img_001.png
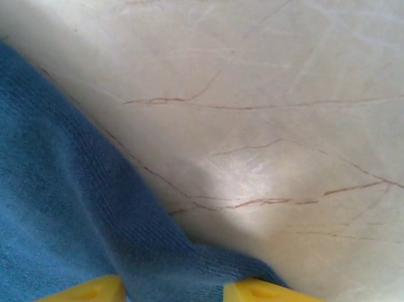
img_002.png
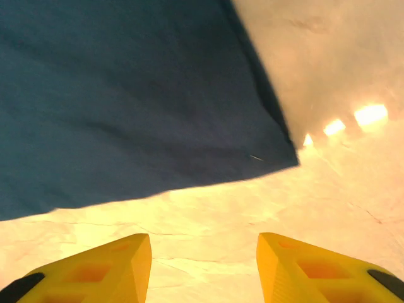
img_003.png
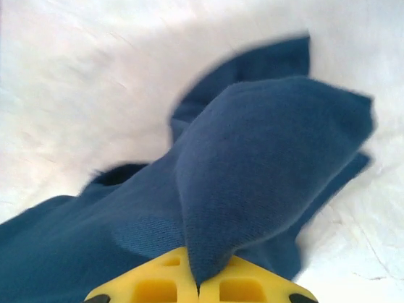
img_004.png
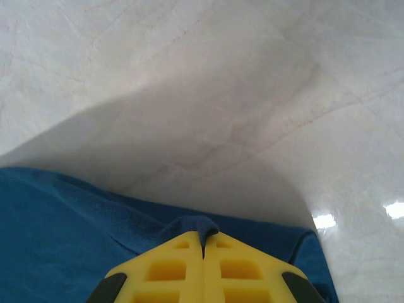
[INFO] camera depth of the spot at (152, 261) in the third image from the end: 7 inches
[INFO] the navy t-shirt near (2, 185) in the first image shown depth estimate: 3 inches
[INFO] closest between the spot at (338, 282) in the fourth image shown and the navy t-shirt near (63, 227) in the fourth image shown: the spot at (338, 282) in the fourth image shown
